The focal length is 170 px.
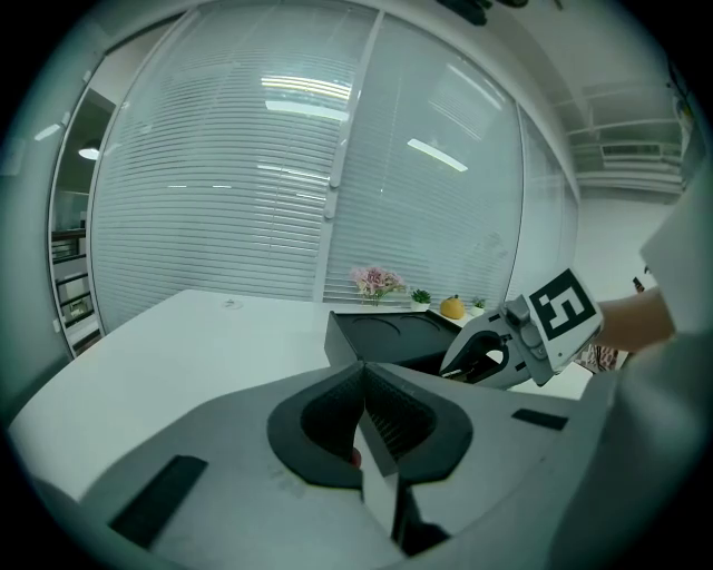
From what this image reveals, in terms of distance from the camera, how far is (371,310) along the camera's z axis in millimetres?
553

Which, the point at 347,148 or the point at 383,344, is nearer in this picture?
the point at 383,344

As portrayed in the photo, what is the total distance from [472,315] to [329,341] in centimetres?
67.0

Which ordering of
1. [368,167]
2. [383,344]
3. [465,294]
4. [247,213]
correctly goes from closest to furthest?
[383,344]
[247,213]
[368,167]
[465,294]

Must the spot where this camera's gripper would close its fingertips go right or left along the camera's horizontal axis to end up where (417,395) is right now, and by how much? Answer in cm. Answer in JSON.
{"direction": "right", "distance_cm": 1.8}

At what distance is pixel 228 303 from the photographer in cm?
38.7

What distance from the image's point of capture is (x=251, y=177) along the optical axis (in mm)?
402

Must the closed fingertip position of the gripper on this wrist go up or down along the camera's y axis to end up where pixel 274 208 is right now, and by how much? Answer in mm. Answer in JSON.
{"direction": "up", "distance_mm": 273}

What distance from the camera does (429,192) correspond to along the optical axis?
21.88 inches

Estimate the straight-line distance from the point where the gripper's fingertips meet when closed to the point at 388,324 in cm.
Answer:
20.3

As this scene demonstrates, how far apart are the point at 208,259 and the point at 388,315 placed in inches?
21.78

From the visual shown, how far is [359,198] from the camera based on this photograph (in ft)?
1.651

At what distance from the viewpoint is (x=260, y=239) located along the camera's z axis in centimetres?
45.5

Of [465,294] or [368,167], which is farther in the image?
[465,294]

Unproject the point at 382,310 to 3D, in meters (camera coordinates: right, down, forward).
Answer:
(0.084, 0.093, 0.568)

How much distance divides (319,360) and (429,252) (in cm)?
54.6

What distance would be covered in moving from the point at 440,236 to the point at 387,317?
1.520 feet

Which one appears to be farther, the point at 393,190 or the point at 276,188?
the point at 393,190

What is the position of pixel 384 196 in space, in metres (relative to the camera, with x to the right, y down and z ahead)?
(0.089, -0.289, 0.521)

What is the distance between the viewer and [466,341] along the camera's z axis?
19.4 centimetres

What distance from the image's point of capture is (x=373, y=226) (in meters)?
0.537

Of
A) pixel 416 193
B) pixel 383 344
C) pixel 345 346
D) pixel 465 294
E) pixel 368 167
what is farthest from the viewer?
pixel 465 294

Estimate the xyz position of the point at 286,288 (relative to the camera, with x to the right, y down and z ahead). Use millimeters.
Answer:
(-226, 19, 510)

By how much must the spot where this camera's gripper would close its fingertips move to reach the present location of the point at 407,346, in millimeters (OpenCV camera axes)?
(66, 43, 129)

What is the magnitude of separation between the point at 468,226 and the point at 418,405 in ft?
2.597

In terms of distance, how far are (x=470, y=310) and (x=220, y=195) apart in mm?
1043

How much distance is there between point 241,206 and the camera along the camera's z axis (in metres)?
0.415
